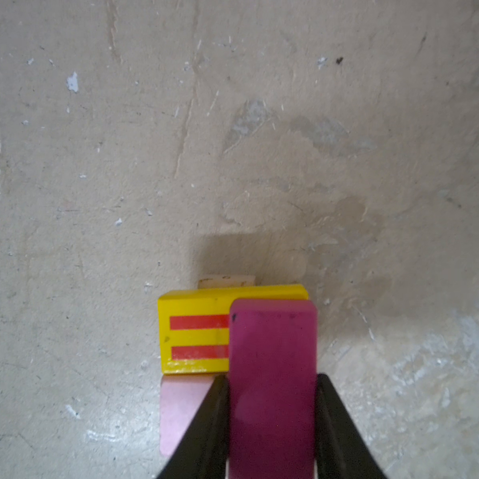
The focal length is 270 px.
A sideways reach starts at the yellow block near (193, 313) and ends at the pink block near (273, 326). Which image direction is that, left or right?
Right
If you reflected this image in a mirror held along its side edge, would the reflection show the yellow block near (193, 313) to the left or right of the pink block near (273, 326)?
Right
